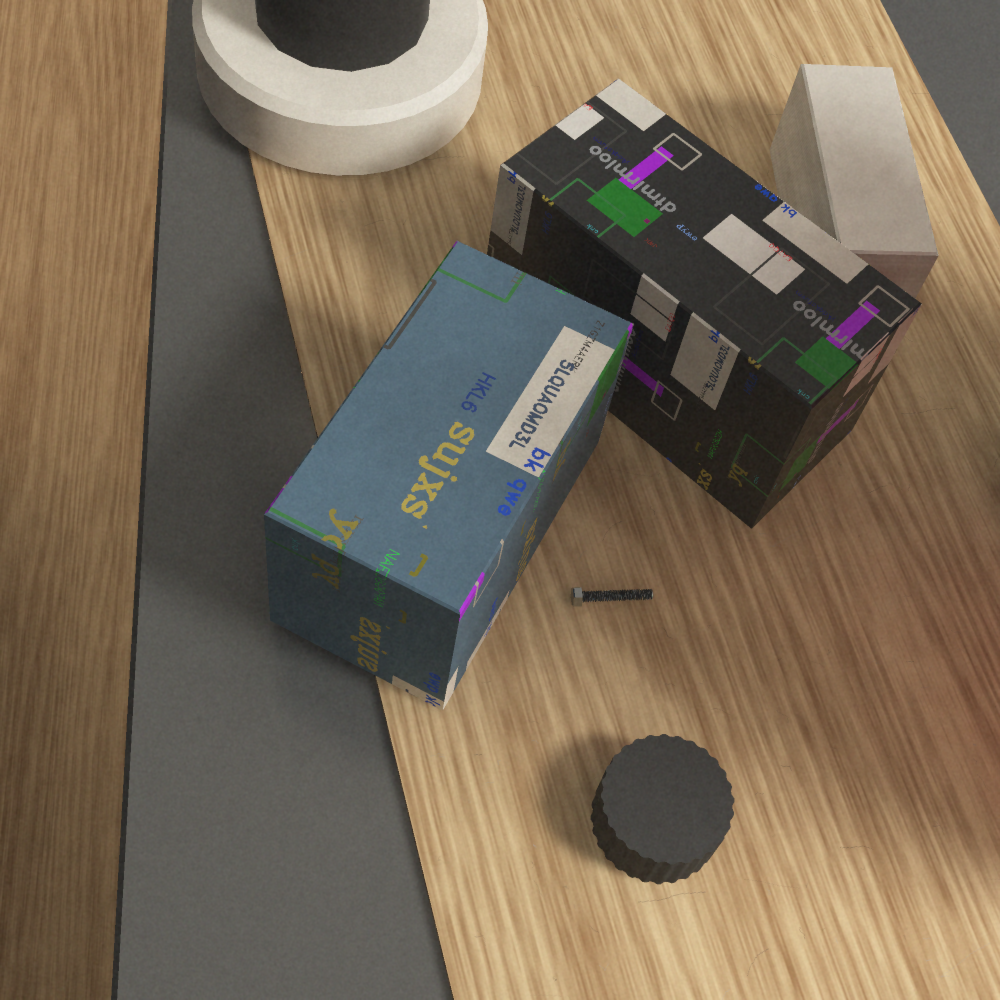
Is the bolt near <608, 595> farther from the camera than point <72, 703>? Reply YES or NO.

NO

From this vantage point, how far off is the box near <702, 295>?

Approx. 492mm

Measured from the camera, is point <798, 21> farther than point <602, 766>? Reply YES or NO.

YES

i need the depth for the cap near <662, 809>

Approx. 464mm

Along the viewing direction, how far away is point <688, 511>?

Approx. 542mm

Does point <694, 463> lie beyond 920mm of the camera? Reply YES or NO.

NO

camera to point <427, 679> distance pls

Approx. 480mm

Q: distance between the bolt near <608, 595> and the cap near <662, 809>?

Approx. 82mm

